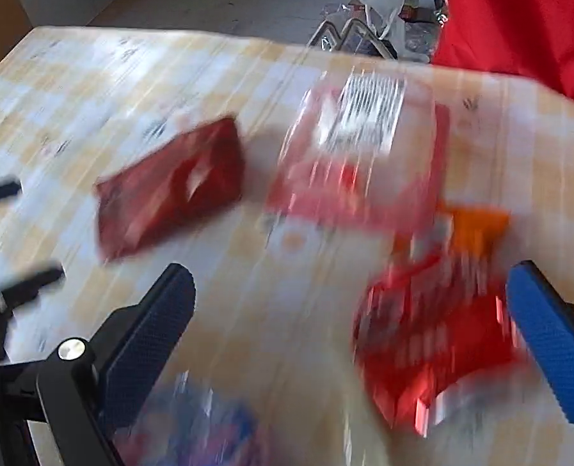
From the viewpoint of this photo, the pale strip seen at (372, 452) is 20.0 cm away.
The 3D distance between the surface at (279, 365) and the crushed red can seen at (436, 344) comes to 10.0 cm.
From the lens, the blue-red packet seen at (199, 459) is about 20.5 cm away.
